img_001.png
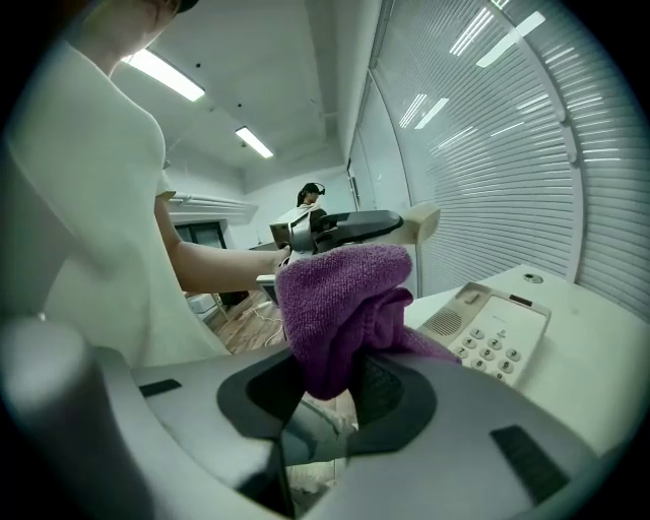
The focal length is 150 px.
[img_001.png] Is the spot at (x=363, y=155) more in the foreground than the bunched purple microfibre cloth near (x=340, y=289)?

No.

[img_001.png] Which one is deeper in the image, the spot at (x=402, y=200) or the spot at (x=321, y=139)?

The spot at (x=321, y=139).

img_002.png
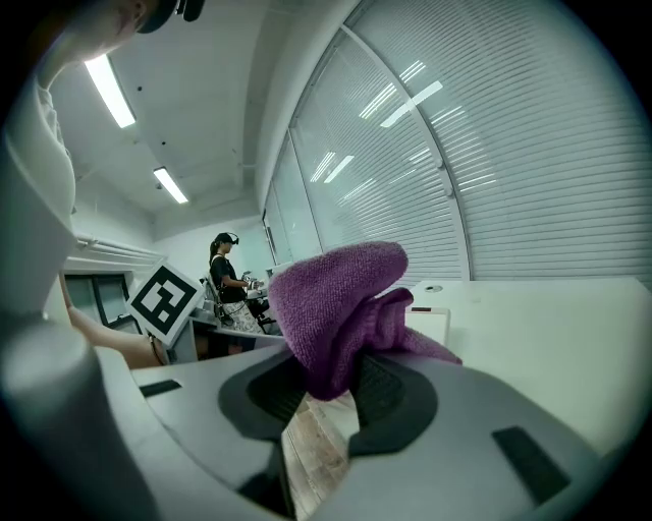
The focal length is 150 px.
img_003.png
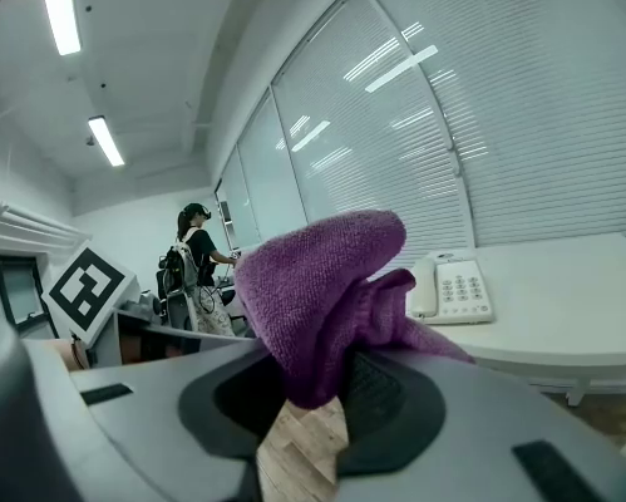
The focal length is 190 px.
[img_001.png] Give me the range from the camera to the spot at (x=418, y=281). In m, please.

About 1.29 m.

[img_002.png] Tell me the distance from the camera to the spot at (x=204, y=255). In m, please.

About 3.41 m.

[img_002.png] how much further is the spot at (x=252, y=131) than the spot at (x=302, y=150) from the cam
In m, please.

About 0.96 m.

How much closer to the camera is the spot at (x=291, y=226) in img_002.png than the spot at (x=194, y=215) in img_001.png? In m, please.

0.51 m.

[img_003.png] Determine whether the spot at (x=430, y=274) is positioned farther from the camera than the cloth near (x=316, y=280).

Yes.

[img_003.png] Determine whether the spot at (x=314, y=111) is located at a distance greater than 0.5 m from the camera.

Yes.

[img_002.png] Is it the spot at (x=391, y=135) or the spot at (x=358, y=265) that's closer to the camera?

The spot at (x=358, y=265).

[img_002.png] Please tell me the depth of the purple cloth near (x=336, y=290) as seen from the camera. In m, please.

About 0.08 m.

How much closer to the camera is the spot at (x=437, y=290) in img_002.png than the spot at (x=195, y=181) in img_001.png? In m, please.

1.97 m.

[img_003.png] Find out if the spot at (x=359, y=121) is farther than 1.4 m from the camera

No.

